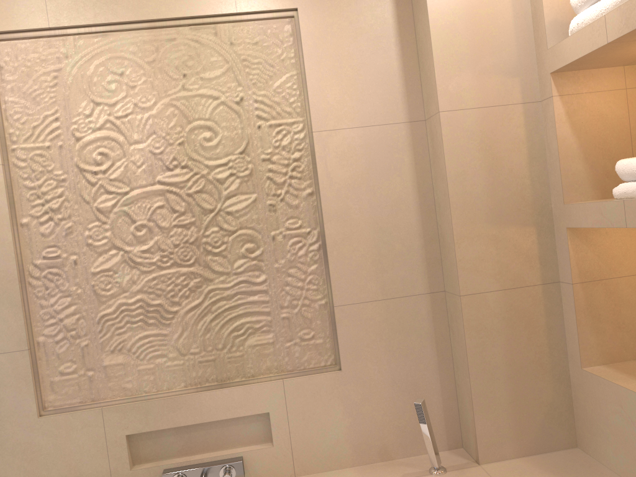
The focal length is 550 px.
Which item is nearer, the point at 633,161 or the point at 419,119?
the point at 633,161

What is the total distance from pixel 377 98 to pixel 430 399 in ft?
3.73

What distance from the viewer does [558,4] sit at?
6.07 feet

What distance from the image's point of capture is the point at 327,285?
6.64ft

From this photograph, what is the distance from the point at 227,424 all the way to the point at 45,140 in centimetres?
120

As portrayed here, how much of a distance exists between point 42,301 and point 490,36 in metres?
1.81

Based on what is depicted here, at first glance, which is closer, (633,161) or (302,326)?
(633,161)

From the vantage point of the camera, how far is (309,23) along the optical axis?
1982mm

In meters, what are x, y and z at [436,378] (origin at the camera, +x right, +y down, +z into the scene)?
(0.44, 0.52, 2.06)

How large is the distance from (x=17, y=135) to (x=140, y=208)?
0.48 metres

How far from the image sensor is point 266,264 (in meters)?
2.01

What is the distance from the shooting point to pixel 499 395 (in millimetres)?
1937

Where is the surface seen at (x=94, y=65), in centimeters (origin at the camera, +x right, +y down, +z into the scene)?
(-78, -60, 193)

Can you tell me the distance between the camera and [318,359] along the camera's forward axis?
204 centimetres

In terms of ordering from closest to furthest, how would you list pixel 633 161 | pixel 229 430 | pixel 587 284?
pixel 633 161 < pixel 587 284 < pixel 229 430

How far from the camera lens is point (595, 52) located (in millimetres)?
1640

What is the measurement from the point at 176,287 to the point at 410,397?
951 millimetres

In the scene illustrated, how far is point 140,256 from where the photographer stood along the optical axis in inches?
77.2

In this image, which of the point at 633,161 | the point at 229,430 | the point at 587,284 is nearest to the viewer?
the point at 633,161

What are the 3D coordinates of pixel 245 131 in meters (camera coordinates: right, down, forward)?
(-0.26, -0.39, 1.99)

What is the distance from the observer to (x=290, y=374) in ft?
6.62

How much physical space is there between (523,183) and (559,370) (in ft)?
2.23

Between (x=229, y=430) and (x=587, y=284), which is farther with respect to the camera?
(x=229, y=430)
